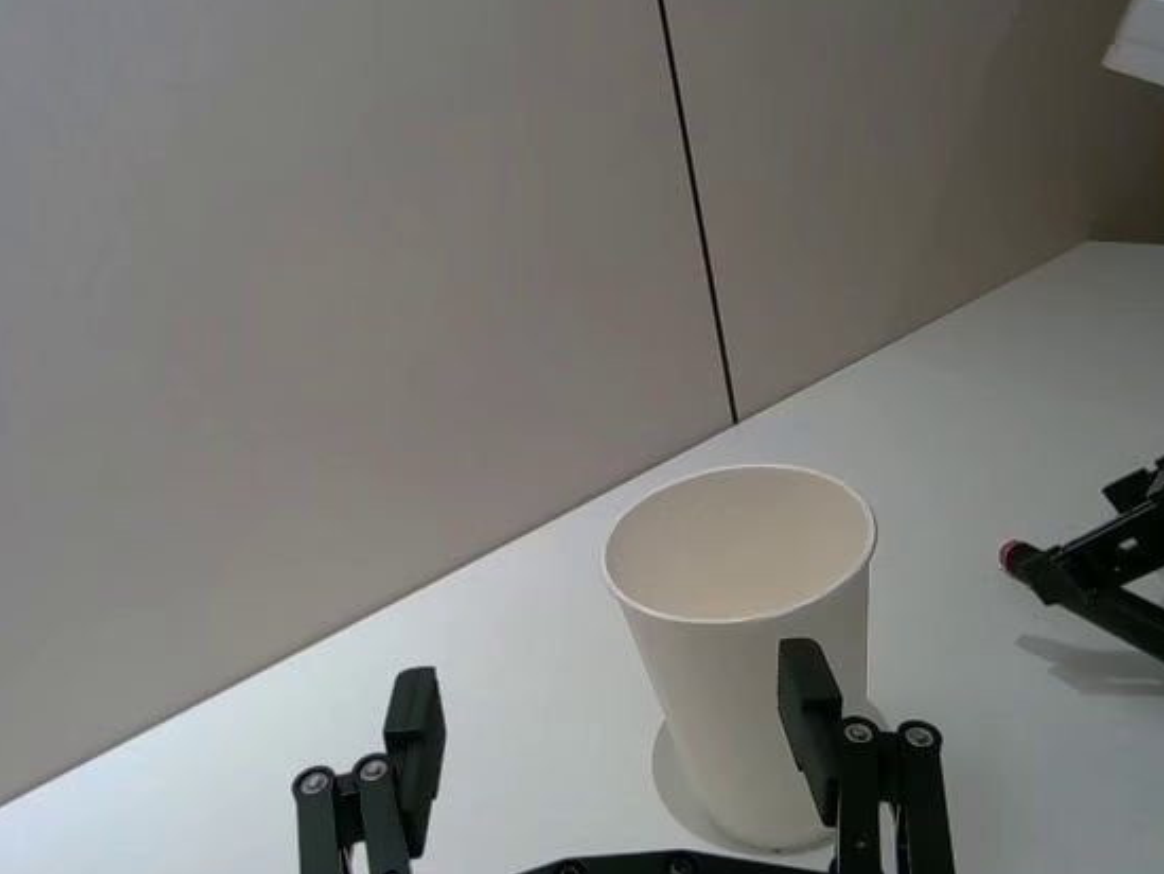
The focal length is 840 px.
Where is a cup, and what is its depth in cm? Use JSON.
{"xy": [732, 578], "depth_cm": 31.4}
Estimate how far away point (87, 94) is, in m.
0.35
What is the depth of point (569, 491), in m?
0.53
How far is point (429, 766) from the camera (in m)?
0.16
